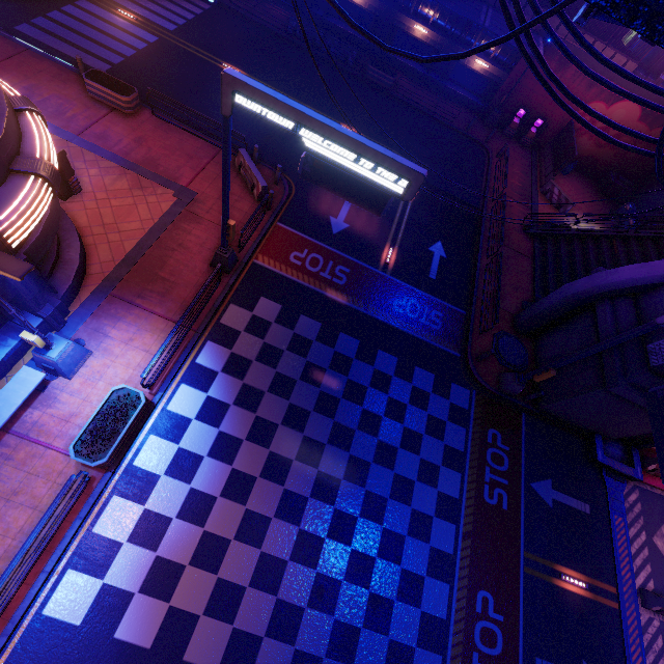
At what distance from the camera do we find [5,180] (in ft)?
25.0

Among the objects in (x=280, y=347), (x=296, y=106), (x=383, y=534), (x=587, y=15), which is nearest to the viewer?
(x=587, y=15)

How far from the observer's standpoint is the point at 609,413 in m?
13.8

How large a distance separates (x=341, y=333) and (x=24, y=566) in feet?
38.0

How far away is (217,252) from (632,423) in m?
18.4

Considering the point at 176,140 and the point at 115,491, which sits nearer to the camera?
the point at 115,491

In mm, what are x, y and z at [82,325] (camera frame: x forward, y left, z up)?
(11164, 8390, 227)

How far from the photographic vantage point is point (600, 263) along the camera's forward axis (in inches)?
757

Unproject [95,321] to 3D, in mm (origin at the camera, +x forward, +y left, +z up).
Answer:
(11352, 8070, 372)

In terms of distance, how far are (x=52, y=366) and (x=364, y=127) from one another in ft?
70.1

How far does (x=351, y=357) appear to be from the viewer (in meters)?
13.8

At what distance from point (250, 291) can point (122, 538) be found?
909 cm

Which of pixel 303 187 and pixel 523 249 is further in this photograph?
pixel 523 249

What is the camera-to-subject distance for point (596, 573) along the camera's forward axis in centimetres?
1280

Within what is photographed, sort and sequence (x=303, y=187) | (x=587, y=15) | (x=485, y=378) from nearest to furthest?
(x=587, y=15) < (x=485, y=378) < (x=303, y=187)

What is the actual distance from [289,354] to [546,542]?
12.2 metres

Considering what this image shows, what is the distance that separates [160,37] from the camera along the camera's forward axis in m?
19.5

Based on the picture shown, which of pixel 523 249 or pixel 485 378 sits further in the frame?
pixel 523 249

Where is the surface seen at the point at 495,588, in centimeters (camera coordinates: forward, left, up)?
(1148, -565, -888)

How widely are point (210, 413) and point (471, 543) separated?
10370mm

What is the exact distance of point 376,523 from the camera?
11.3m

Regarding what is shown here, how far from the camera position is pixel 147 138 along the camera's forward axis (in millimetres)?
15609

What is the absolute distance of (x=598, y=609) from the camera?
40.0 feet
